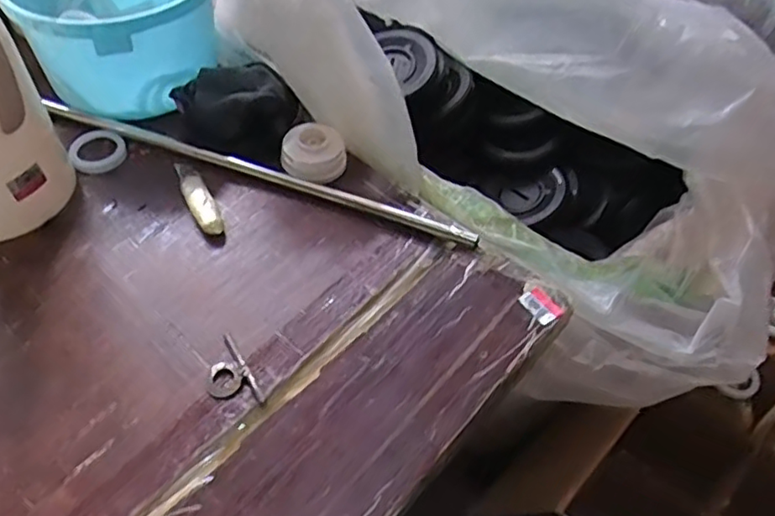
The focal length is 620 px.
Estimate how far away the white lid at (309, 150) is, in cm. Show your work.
Endpoints: (281, 153), (347, 153)
True size ≈ 7.1 cm
Size in the image = 347 - 281 = 66 px
Distance from the camera = focal length · true size / size in the image = 620 · 7.1 / 66 = 66.7 cm
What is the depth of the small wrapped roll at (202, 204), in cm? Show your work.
Endpoints: (178, 162), (219, 236)
True size ≈ 8.6 cm
Size in the image = √((219 - 178)² + (236 - 162)²) = 85 px
Distance from the camera = focal length · true size / size in the image = 620 · 8.6 / 85 = 62.7 cm
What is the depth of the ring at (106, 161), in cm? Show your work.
Endpoints: (67, 152), (127, 152)
True size ≈ 6.5 cm
Size in the image = 127 - 67 = 60 px
Distance from the camera = focal length · true size / size in the image = 620 · 6.5 / 60 = 67.2 cm
